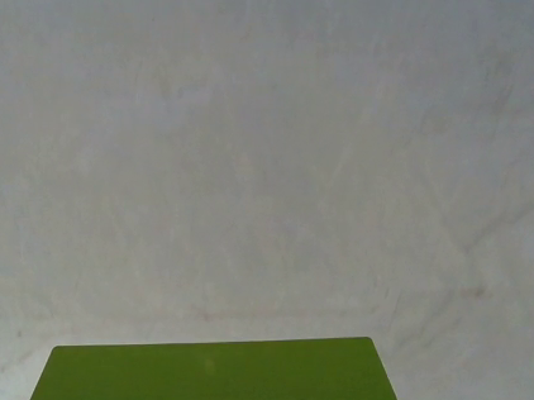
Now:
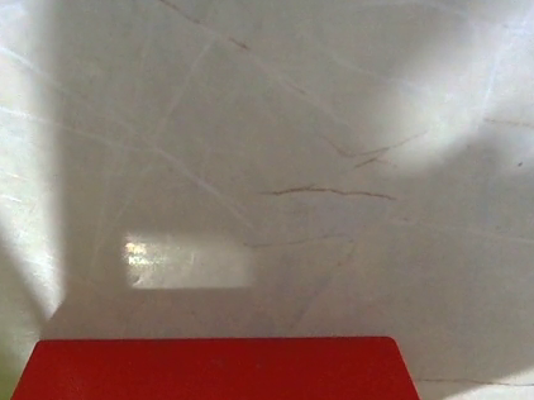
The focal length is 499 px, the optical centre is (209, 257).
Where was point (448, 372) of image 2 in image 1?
out of view
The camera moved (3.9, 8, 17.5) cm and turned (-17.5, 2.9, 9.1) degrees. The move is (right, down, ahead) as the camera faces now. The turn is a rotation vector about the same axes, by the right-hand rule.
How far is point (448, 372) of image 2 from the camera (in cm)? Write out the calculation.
Match in image 1: out of view, so can't triangulate
Depth by eye: about 9.2 cm
